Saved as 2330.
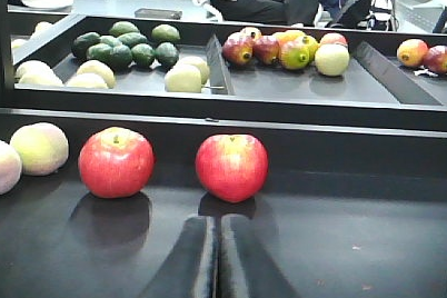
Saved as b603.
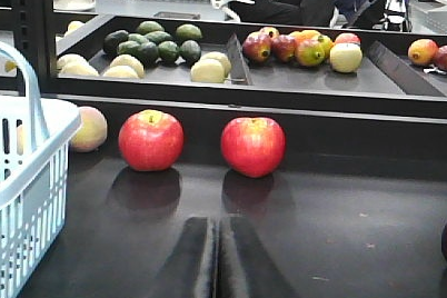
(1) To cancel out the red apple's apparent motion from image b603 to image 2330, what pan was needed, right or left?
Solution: right
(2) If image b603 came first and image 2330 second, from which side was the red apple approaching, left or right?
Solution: left
